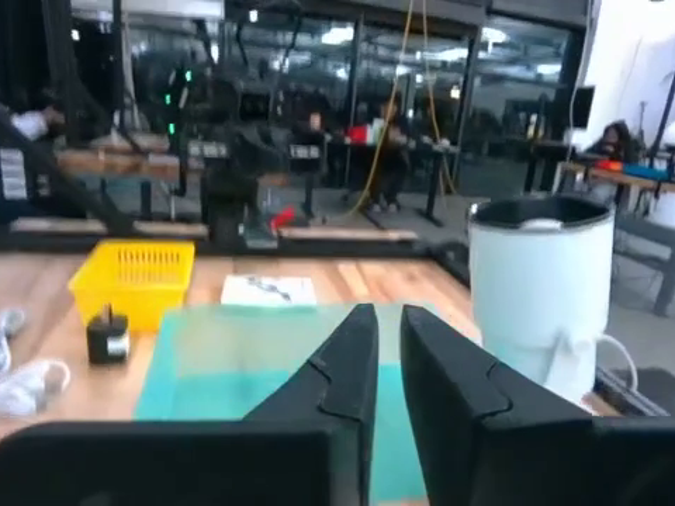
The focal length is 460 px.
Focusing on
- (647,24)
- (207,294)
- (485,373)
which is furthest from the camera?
(647,24)

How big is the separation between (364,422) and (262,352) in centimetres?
40.2

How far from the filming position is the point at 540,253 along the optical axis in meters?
0.31

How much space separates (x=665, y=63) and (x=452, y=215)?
81.71 inches

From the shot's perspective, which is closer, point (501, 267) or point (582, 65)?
point (501, 267)

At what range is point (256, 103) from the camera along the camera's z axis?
596mm

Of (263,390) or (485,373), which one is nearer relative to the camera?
(485,373)

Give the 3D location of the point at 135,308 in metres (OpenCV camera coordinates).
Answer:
(-0.207, 0.057, 0.477)

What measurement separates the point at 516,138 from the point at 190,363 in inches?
170.65

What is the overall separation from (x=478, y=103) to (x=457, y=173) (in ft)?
2.22

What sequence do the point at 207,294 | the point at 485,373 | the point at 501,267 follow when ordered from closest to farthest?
the point at 485,373 < the point at 501,267 < the point at 207,294

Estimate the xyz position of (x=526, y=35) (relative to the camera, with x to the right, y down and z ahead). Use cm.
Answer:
(172.9, -198.6, 409.7)

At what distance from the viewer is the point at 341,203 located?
397.1 centimetres

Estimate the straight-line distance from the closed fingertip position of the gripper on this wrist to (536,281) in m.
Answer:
0.25

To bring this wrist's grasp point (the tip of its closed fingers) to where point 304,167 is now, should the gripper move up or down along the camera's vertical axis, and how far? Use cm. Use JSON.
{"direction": "up", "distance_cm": 13.3}

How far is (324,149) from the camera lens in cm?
62.6

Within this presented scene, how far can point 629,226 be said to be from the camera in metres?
3.12

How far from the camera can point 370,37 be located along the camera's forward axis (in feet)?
12.55

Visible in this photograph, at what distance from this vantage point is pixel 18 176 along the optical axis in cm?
143.3

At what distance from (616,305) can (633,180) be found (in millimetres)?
902

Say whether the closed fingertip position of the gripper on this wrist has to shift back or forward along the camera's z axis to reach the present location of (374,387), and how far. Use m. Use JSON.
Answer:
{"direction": "back", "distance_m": 0.030}

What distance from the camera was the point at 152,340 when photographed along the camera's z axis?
0.48 meters

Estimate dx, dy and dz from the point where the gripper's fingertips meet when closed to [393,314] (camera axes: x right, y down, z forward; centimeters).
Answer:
(4.4, 4.5, 36.7)

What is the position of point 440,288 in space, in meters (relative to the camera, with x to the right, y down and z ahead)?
(0.157, 0.054, 0.693)

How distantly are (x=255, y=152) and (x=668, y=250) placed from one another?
3473mm

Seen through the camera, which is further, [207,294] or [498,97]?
[498,97]

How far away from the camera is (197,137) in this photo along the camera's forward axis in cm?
59.1
